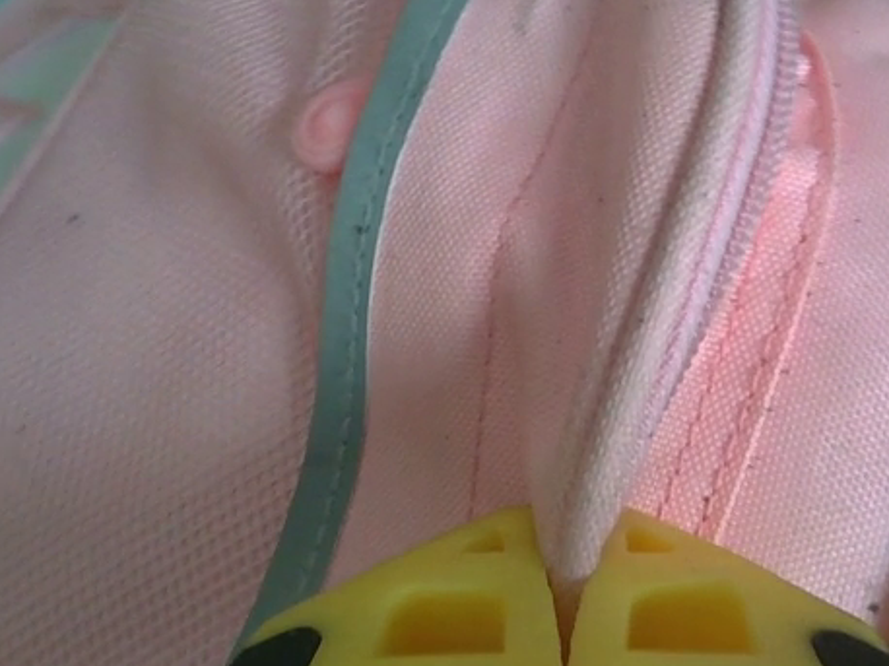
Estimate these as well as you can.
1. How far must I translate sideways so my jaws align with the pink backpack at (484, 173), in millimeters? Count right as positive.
-13
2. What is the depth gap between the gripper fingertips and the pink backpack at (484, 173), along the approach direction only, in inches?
1.8
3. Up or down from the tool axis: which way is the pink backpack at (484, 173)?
up
